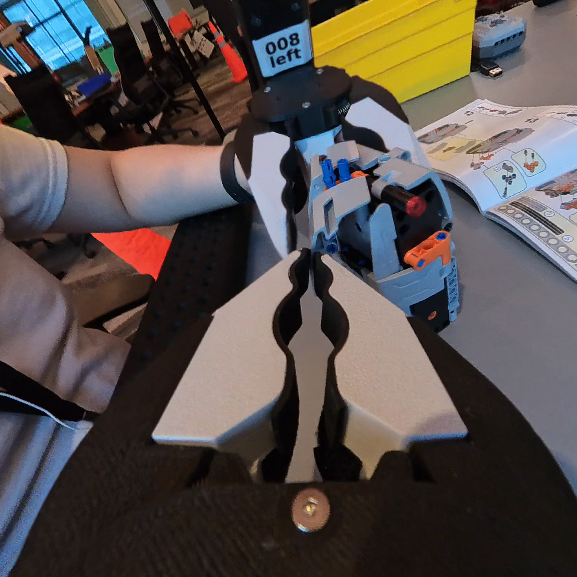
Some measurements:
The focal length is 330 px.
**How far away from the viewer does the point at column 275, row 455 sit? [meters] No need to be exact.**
That's 0.20 meters.

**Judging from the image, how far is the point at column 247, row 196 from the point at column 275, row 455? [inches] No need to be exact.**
10 inches

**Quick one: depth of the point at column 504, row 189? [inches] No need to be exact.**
10 inches, roughly.

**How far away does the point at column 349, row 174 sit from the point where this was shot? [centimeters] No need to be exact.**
Around 15 centimeters.

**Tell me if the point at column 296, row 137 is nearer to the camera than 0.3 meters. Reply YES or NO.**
YES

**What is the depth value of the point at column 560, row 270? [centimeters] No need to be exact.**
Approximately 19 centimeters.

